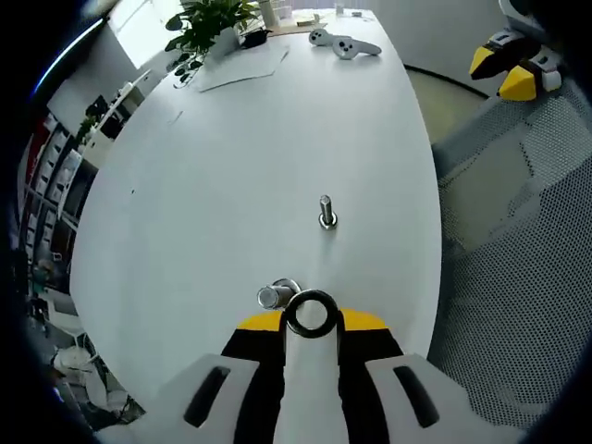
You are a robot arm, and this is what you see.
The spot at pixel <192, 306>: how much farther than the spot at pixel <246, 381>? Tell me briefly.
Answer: Close to 16.7 centimetres.
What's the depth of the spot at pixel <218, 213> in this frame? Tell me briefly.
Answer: About 25.1 centimetres.
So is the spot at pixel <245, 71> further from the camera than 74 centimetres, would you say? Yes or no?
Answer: No.
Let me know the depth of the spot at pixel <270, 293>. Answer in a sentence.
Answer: The camera is 14.2 centimetres from the spot at pixel <270, 293>.
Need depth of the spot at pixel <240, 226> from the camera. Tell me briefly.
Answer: 24.0 centimetres or so.
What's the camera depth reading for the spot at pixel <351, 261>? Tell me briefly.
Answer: Looks like 20.6 centimetres.
